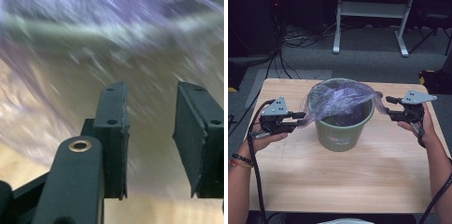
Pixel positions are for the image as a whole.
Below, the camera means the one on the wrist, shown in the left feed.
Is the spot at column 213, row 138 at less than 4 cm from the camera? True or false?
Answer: False
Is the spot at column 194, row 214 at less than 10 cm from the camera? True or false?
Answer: False
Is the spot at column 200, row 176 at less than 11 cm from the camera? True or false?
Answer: True
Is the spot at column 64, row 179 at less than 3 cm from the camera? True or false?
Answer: False
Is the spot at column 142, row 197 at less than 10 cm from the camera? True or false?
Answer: False
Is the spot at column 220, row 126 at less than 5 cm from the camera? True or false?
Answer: False
